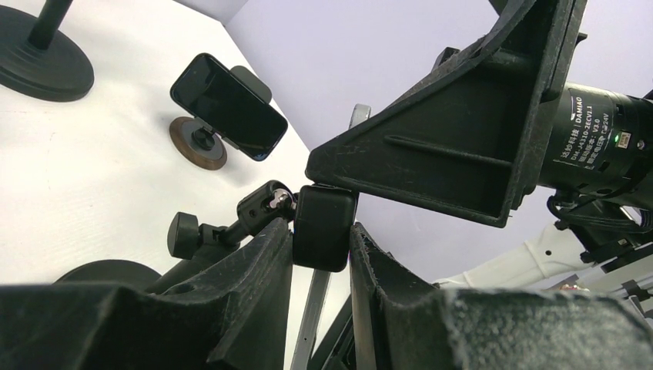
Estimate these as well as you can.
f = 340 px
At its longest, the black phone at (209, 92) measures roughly 5.8 in.
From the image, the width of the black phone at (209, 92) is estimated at 2.7 in.
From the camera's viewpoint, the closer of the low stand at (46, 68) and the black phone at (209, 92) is the low stand.
